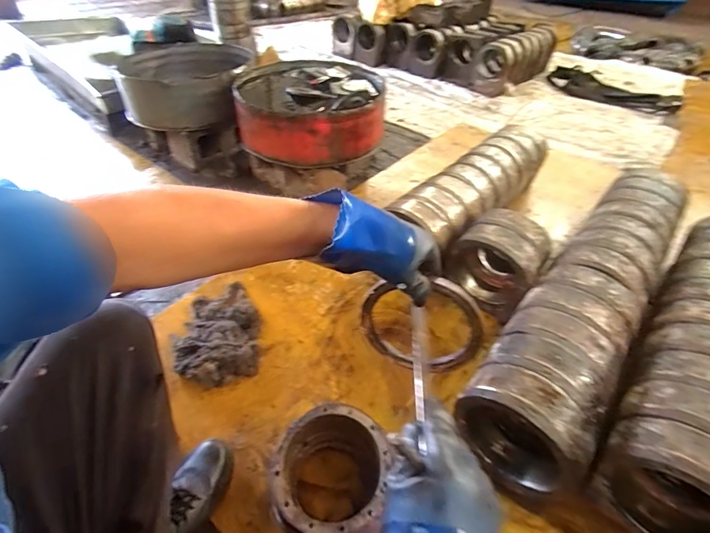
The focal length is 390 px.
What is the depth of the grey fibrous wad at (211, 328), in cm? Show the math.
Edge pixels: (229, 284), (229, 383)
Physical span: about 26.2 cm
Apparent span = 383 - 284 = 99 px
Distance from the camera = focal length * physical span / apparent span = 390 * 26.2 / 99 = 103.2 cm
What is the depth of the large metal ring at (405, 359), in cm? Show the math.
Edge pixels: (361, 324), (483, 324)
Physical span: about 16.4 cm
Apparent span = 483 - 361 = 122 px
Distance from the camera = focal length * physical span / apparent span = 390 * 16.4 / 122 = 52.4 cm
